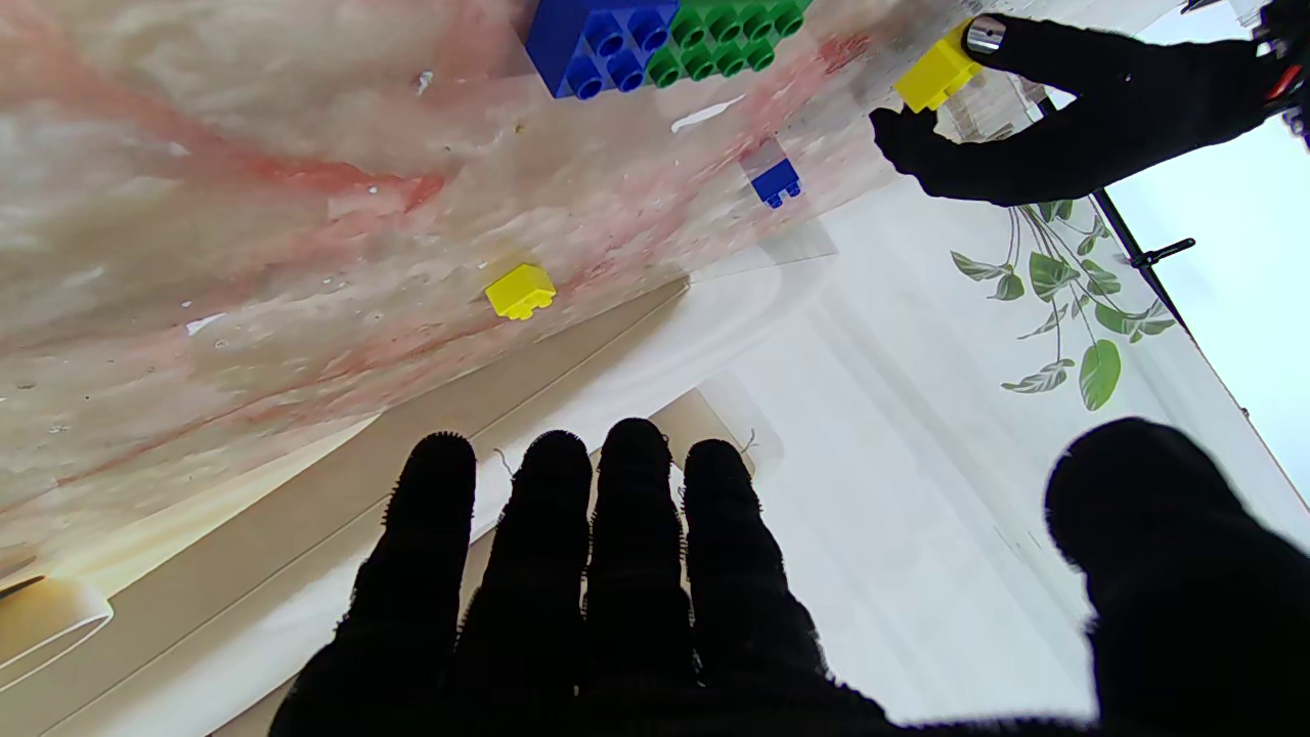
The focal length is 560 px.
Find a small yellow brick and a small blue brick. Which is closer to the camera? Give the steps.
Small yellow brick: pixel (520, 293), depth ≈ 34.6 cm
Small blue brick: pixel (594, 37), depth ≈ 14.8 cm
Comparison: 14.8 < 34.6
Closer to the camera: small blue brick
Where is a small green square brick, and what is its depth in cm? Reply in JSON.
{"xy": [725, 34], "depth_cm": 17.7}
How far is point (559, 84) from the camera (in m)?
0.16
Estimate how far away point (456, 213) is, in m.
0.24
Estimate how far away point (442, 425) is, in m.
0.52
